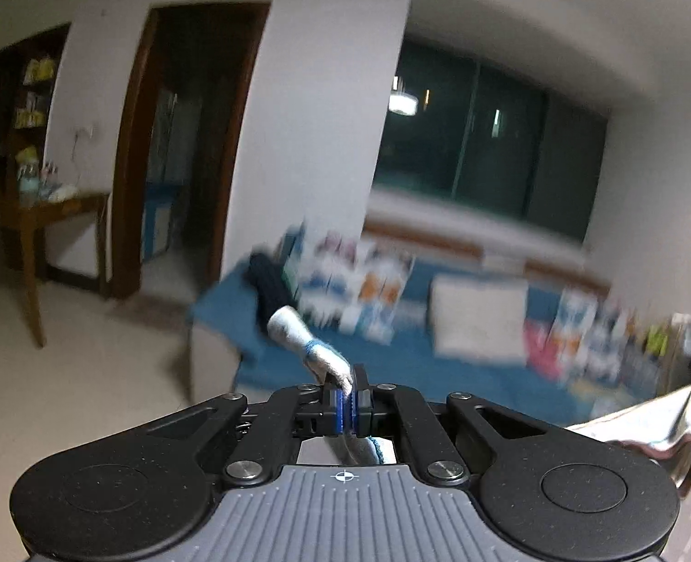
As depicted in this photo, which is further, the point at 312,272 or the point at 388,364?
the point at 312,272

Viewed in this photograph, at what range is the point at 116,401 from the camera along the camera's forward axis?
48.98 inches

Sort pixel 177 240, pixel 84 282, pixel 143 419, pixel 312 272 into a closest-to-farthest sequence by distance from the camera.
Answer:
pixel 143 419, pixel 312 272, pixel 84 282, pixel 177 240

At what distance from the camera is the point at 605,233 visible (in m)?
2.283

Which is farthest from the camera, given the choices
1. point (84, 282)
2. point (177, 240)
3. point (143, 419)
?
point (177, 240)

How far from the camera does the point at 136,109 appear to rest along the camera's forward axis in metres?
1.687

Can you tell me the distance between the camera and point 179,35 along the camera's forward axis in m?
1.755

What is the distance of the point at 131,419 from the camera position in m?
1.187

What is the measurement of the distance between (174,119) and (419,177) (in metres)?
2.760

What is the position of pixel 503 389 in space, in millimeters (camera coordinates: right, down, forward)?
(725, 490, 1401)

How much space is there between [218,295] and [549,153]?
269.7 cm

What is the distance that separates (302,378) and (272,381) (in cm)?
11.2

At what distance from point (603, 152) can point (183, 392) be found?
3642mm

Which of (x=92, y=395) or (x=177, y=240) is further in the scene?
(x=177, y=240)

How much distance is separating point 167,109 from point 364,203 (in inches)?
108.58

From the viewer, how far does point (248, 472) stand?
60 mm

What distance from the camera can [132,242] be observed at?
82.20 inches

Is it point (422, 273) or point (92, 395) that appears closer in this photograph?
point (92, 395)

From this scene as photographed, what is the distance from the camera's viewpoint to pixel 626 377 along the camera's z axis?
5.113 feet

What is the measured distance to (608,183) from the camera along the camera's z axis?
2.252 metres

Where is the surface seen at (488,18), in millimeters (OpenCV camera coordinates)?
(932, -1729, 1613)

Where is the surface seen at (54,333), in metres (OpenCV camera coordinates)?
(-1.740, 0.296, 1.484)

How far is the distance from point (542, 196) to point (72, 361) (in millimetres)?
3489
